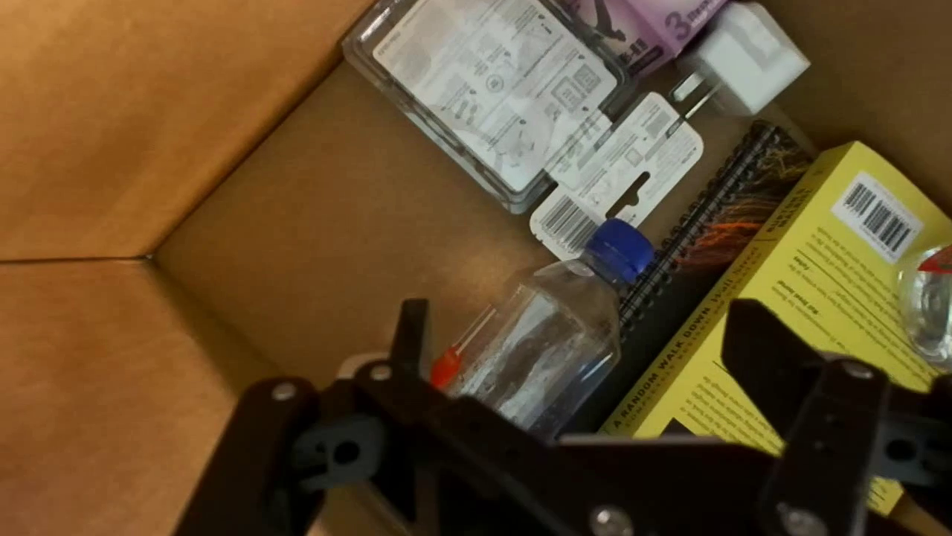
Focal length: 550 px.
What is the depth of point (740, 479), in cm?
8.8
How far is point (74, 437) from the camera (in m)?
0.146
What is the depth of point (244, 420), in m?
0.099
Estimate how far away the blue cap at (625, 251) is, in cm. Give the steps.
Physical size ~ 2.9 cm
Endpoints: (597, 231), (646, 267)
Size in pixels = sqrt((646 - 597)**2 + (267 - 231)**2) = 61 px
Distance = focal length * physical size / size in pixels = 550 * 2.9 / 61 = 26.1 cm
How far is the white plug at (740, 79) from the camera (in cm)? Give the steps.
Physical size ~ 4.5 cm
Endpoints: (703, 38), (765, 106)
Size in pixels = sqrt((765 - 703)**2 + (106 - 38)**2) = 92 px
Distance = focal length * physical size / size in pixels = 550 * 4.5 / 92 = 26.9 cm
